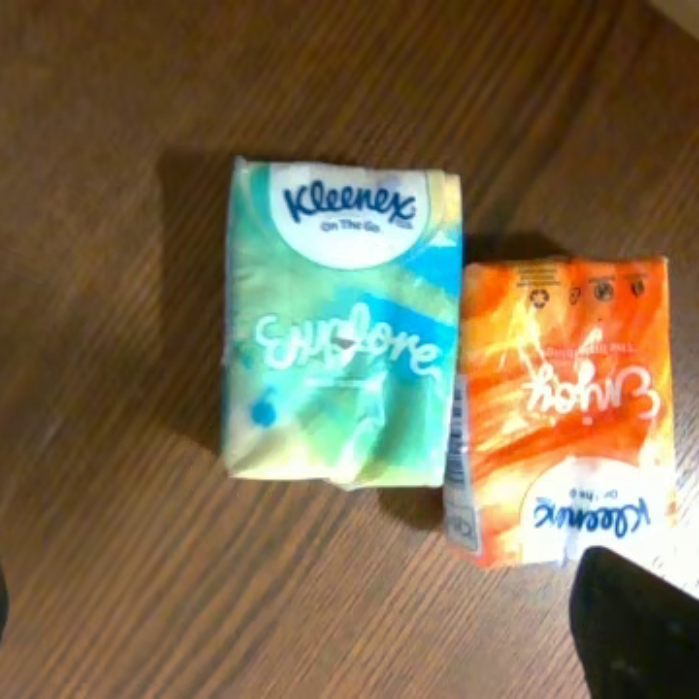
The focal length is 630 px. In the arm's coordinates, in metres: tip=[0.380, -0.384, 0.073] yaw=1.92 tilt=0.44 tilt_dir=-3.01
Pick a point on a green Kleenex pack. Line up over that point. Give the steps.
Green Kleenex pack: at (340, 321)
Spot straight below the gripper: (257, 475)
Error right in the image ≈ 0.016 m
Error up in the image ≈ 0.041 m
Image right, in the arm's axes = (cos(yaw), sin(yaw)) = (cos(1.92), sin(1.92)) = (-0.342, 0.940)
Image up, in the arm's axes = (-sin(yaw), cos(yaw)) = (-0.940, -0.342)
Move = error right × image right + error up × image up = 0.016 × (-0.342, 0.940) + 0.041 × (-0.940, -0.342) = (-0.044, 0.001) m
Goal = tip + move = (0.380, -0.384) + (-0.044, 0.001) = (0.336, -0.383) m
Length of the move = √((-0.044)² + 0.001²) = 0.044 m
Lined up already (within 0.02 m)? 0.044 ≥ 0.02, so no
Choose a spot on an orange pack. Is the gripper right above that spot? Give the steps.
Orange pack: at (565, 408)
Spot straight below the gripper: (257, 475)
Error right in the image ≈ 0.070 m
Error up in the image ≈ 0.021 m
Image right, in the arm's axes = (cos(yaw), sin(yaw)) = (cos(1.92), sin(1.92)) = (-0.342, 0.940)
Image up, in the arm's axes = (-sin(yaw), cos(yaw)) = (-0.940, -0.342)
Move = error right × image right + error up × image up = 0.070 × (-0.342, 0.940) + 0.021 × (-0.940, -0.342) = (-0.044, 0.059) m
Goal = tip + move = (0.380, -0.384) + (-0.044, 0.059) = (0.336, -0.325) m
Length of the move = √((-0.044)² + 0.059²) = 0.074 m
Lined up (within 0.02 m)? 0.074 ≥ 0.02, so no
